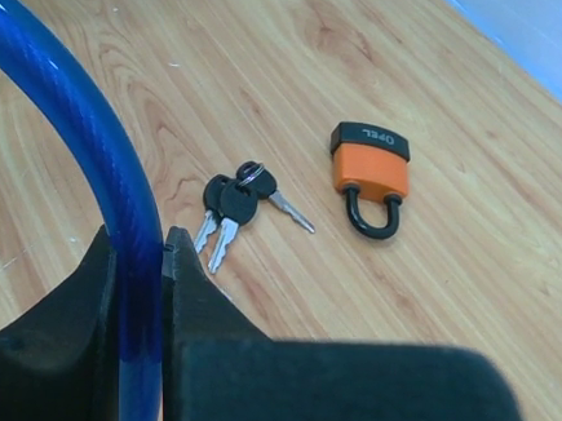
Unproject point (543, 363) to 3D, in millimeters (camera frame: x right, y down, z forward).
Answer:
(135, 80, 331)

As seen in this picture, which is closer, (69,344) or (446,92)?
(69,344)

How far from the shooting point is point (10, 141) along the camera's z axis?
0.921 ft

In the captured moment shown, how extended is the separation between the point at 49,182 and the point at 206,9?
0.20 m

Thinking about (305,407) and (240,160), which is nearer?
(305,407)

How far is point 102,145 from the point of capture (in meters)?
0.10

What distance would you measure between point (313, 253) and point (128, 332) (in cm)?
22.2

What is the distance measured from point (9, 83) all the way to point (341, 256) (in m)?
0.22

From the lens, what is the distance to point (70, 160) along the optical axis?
0.945ft

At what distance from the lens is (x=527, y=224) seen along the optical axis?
39.1 cm

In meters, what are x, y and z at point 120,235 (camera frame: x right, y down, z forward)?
(-0.033, 0.005, 0.113)

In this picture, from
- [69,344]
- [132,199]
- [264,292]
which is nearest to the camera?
[69,344]

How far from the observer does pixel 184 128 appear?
33.2 cm

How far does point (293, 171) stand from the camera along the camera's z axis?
344 millimetres

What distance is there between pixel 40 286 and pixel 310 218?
0.15 m

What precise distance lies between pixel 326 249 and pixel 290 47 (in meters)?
0.17

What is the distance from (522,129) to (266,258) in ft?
0.83

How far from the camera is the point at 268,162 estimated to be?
34.1 centimetres

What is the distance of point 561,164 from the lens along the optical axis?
0.44 m

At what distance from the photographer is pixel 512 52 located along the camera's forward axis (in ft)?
1.67

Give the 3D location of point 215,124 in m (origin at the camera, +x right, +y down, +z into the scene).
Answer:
(-0.041, -0.053, 0.343)

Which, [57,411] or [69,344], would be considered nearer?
[57,411]

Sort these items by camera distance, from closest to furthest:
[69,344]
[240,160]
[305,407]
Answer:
[305,407]
[69,344]
[240,160]
